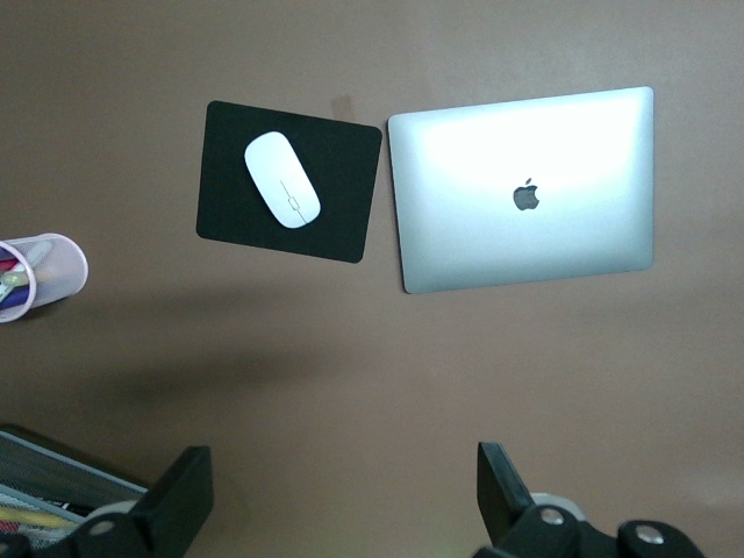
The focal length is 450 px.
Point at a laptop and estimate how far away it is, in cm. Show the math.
Pixel: (517, 191)
Opposite edges: (395, 204), (653, 177)
Apparent size = sqrt((653 - 395)^2 + (204 - 177)^2) = 259 px
Physical size: about 30.5 cm
Depth = focal length * physical size / apparent size = 450 * 30.5 / 259 = 53.0 cm
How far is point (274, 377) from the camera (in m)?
0.59
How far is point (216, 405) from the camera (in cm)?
59.6
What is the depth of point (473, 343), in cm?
57.4
